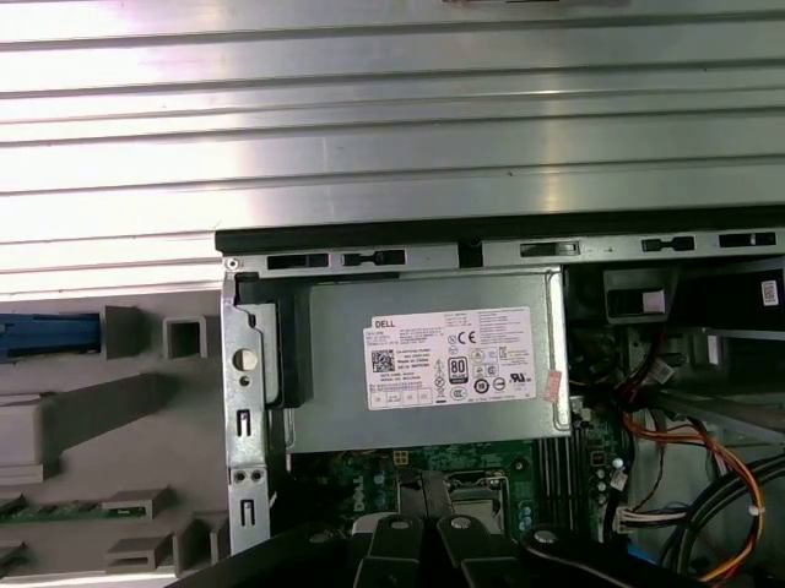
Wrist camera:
I'd like to know the width of the white sticker. Answer in mm. A rough figure will do. Digits only.

43

Can you estimate how long the white sticker is in mm? A rough figure will do. Digits only.

77

How far into the scene is the white sticker, counting from the camera in mm? A rough figure will do. Digits only.

222

